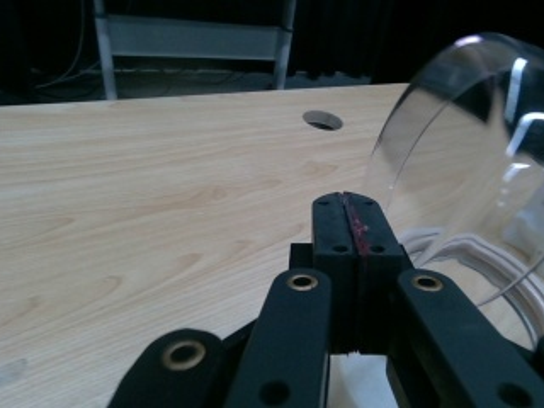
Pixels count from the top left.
Query: How far away does point <38, 315> sit from the point where this was shot?
Result: 210 mm
Query: Distance, point <87, 362> to point <104, 189>?
Result: 139 mm
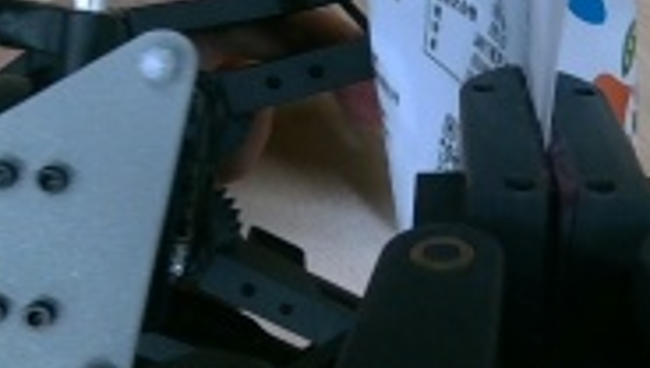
Query: How far away does point <475, 125> sit from the point where this was shot?
Result: 94 mm
Query: Distance, point <111, 302> to point <471, 153>?
Result: 74 mm
